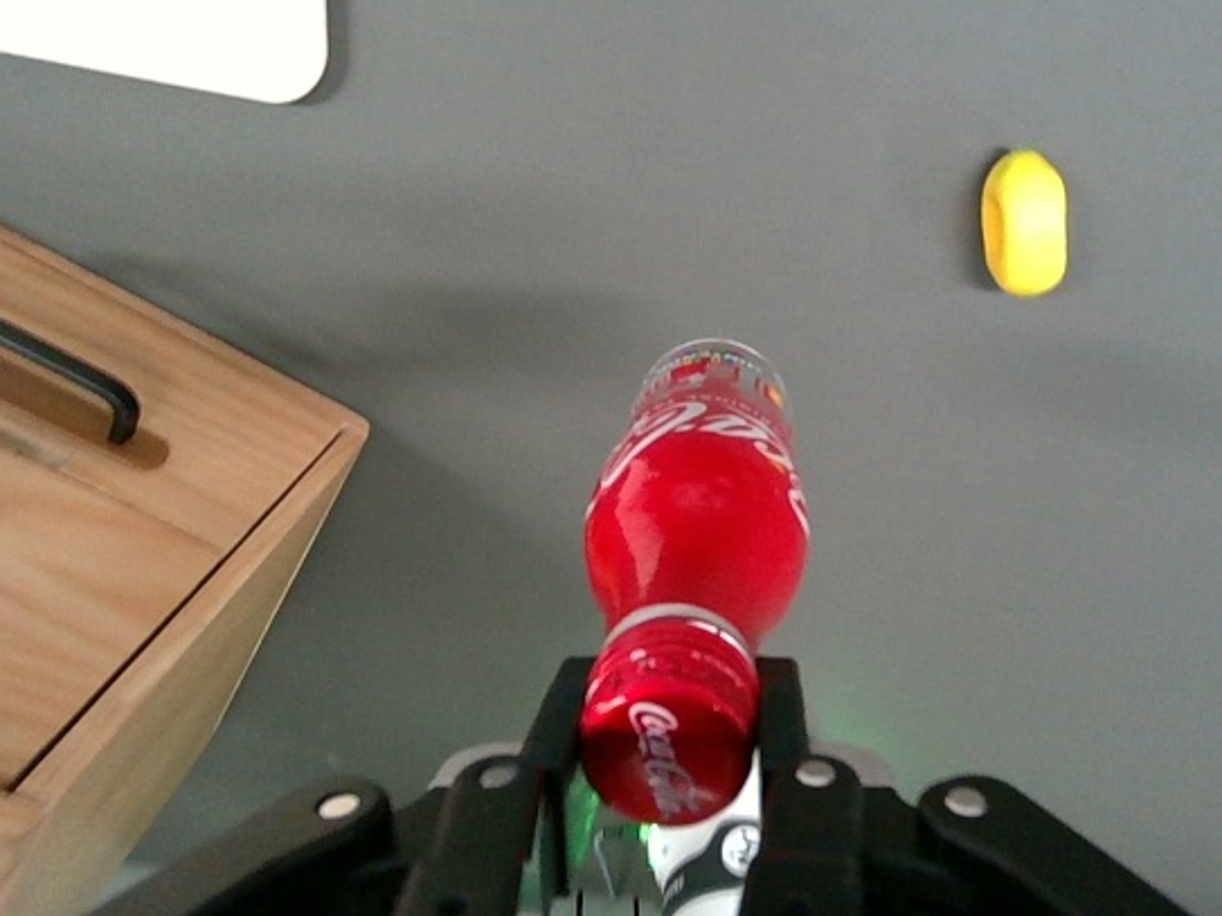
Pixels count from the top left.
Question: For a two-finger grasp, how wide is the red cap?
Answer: About 0.024m.

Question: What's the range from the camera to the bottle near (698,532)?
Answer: About 0.163m.

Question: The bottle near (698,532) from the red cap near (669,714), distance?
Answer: About 0.048m.

